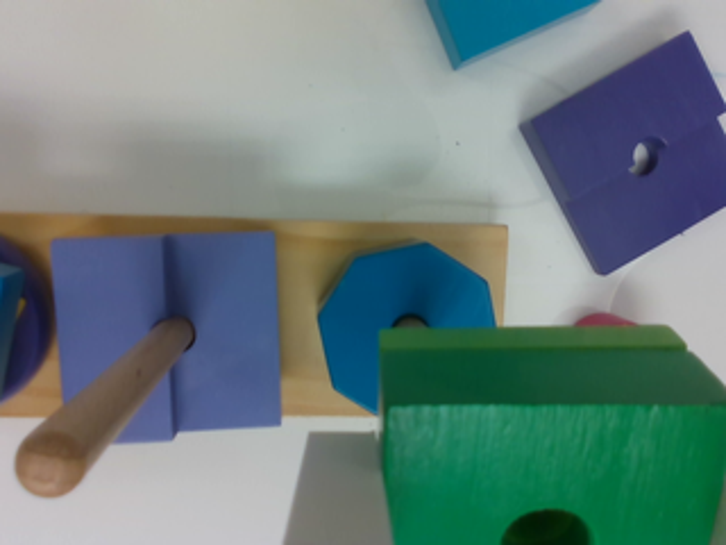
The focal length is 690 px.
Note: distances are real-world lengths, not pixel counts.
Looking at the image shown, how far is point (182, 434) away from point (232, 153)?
0.435 feet

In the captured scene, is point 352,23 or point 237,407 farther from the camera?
point 352,23

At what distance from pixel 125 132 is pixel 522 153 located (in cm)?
18.0

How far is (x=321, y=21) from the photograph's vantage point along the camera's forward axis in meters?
0.310

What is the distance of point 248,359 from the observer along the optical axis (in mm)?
272

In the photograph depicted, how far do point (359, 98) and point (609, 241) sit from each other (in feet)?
0.433

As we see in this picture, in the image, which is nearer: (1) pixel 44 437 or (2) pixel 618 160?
(1) pixel 44 437

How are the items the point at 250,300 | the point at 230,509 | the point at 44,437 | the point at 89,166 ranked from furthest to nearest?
the point at 230,509, the point at 89,166, the point at 250,300, the point at 44,437

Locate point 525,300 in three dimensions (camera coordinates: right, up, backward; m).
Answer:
(0.077, -0.014, -0.332)

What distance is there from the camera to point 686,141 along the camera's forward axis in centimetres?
32.0

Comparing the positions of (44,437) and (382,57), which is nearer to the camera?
(44,437)

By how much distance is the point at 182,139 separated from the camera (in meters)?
0.312

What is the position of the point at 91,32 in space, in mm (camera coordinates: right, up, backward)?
(-118, 103, -304)

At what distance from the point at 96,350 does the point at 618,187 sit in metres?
0.233

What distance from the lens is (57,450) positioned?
0.135 metres

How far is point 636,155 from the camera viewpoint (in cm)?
32.5

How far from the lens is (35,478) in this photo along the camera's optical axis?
0.432ft

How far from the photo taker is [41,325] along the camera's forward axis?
0.929 feet

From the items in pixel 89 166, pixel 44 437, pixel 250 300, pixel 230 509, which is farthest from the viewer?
pixel 230 509

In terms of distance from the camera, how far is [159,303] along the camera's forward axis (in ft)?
0.848

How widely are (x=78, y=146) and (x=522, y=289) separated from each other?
0.212 meters

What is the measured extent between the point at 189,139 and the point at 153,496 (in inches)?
6.54

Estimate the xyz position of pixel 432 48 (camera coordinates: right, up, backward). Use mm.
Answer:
(31, 100, -316)
